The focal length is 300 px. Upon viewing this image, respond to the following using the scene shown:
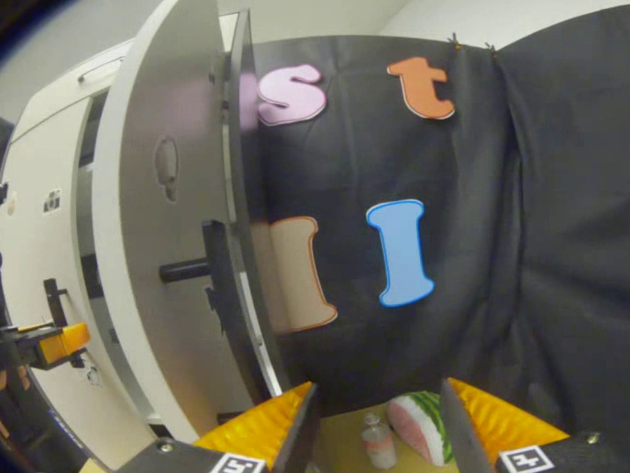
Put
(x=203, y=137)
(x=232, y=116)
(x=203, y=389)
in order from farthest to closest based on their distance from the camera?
(x=232, y=116) → (x=203, y=137) → (x=203, y=389)

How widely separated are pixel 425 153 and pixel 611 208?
0.51m

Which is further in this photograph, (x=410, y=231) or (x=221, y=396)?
(x=410, y=231)

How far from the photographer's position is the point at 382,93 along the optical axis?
72.3 cm

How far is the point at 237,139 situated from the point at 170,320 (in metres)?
0.30

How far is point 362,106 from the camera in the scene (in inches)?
28.55

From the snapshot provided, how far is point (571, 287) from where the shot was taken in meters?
0.54

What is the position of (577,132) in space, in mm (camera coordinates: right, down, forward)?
(629, -331, 474)

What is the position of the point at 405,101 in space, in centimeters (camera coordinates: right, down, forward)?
(23.1, -43.7, 71.8)

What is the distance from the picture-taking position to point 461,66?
0.71m

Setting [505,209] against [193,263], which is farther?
[505,209]

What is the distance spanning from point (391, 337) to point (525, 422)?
0.72 m

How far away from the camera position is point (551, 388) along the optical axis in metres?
0.62

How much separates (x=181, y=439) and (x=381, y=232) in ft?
2.20

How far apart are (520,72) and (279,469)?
106.0cm

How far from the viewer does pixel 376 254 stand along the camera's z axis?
2.386ft

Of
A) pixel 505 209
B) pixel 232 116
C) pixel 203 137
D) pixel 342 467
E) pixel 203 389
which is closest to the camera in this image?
pixel 203 389

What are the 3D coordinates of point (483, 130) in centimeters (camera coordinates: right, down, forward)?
(46.4, -36.4, 69.7)

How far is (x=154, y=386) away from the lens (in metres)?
0.10

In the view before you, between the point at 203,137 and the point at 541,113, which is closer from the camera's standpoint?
the point at 203,137

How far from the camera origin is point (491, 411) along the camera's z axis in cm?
8.6

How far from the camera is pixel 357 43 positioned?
0.73 meters

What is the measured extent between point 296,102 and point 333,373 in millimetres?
859
